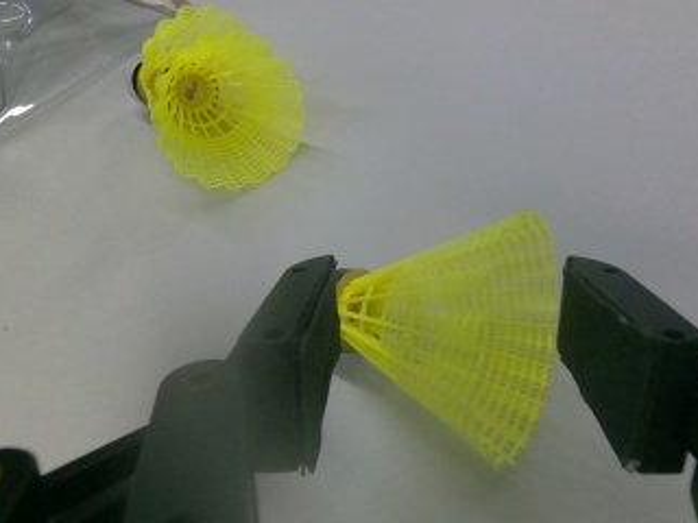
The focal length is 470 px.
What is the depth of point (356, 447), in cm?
14.1
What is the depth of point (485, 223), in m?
0.185
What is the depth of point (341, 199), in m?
0.203
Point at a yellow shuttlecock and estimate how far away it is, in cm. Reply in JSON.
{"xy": [219, 90], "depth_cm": 23.2}
